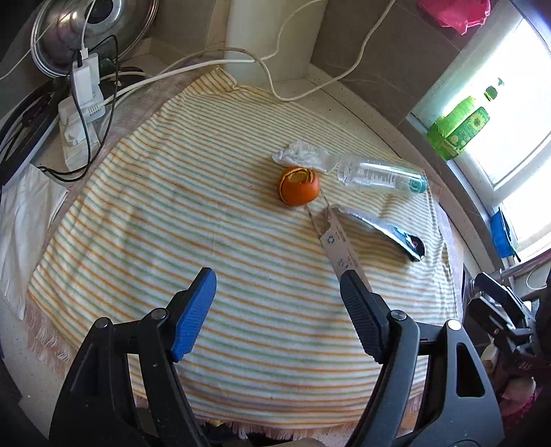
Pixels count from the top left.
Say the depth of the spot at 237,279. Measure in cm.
Maybe 19.4 cm.
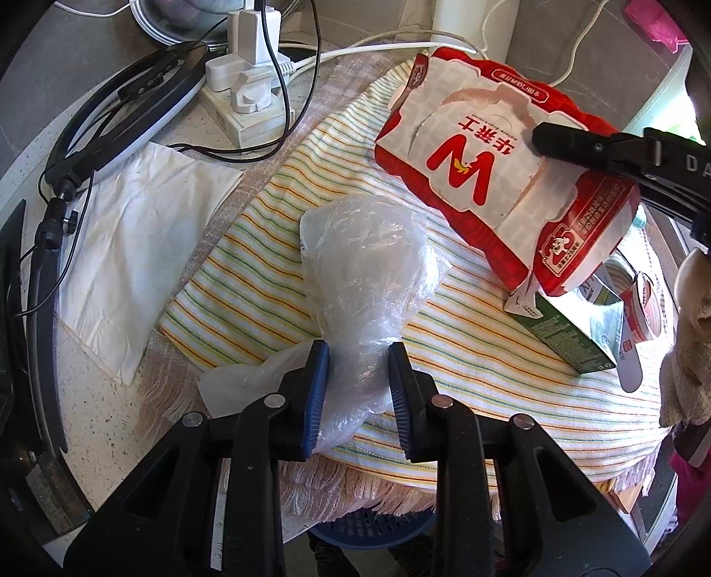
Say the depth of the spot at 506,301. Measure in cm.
Maybe 17.8 cm.
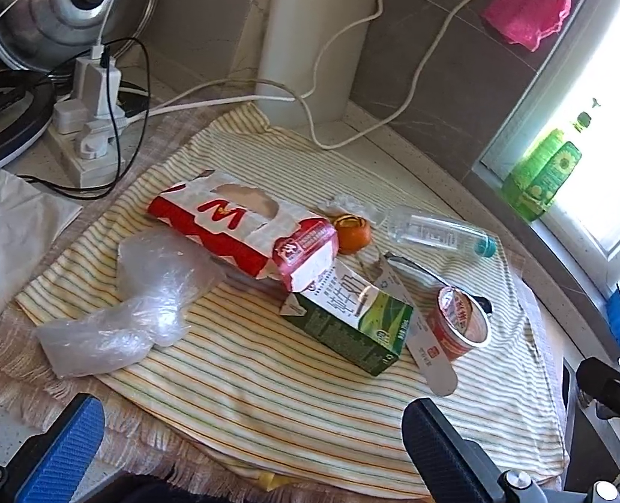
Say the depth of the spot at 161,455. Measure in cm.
Maybe 21.7 cm.
